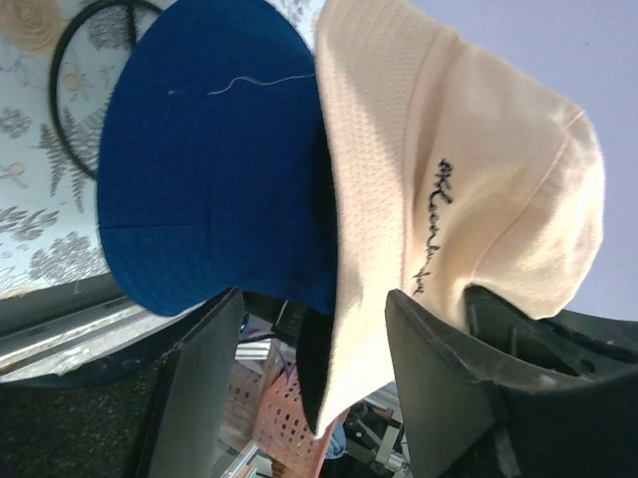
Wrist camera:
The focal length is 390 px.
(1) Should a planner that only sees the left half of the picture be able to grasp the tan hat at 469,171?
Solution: no
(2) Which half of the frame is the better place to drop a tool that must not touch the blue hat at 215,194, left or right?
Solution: right
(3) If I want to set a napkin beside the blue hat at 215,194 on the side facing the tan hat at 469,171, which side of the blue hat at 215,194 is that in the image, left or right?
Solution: right
